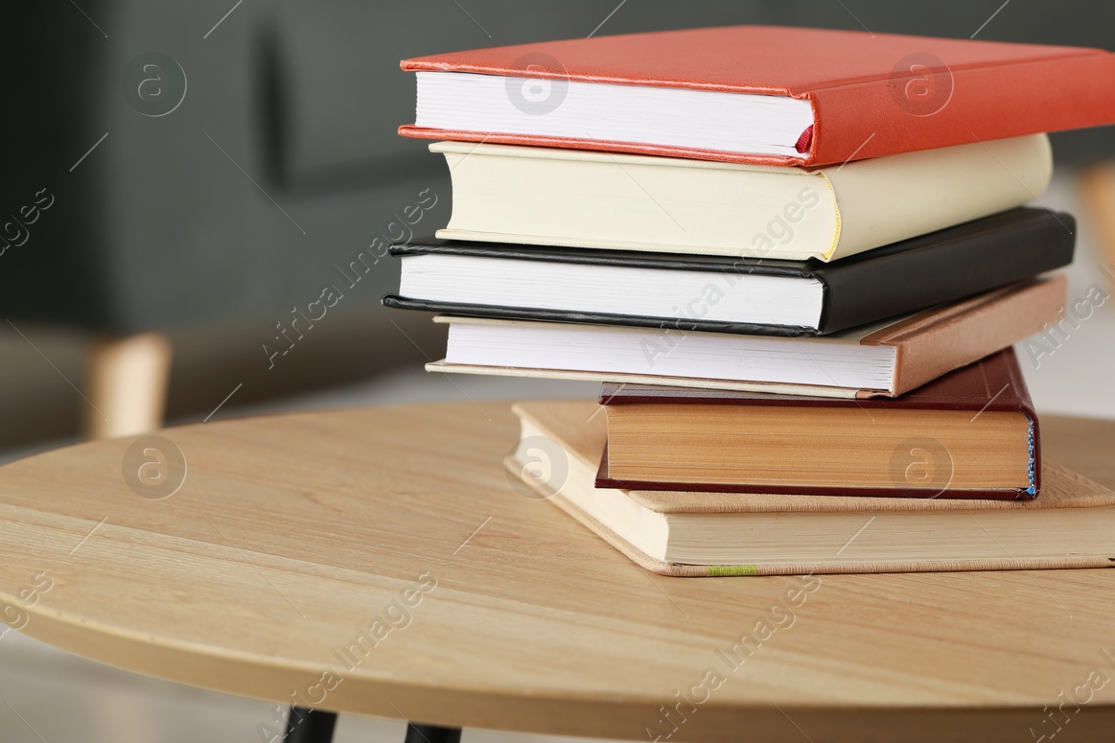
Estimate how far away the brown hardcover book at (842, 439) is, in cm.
205.7
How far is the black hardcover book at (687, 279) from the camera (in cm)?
207.5
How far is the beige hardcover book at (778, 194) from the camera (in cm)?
207.5
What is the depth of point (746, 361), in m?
2.08
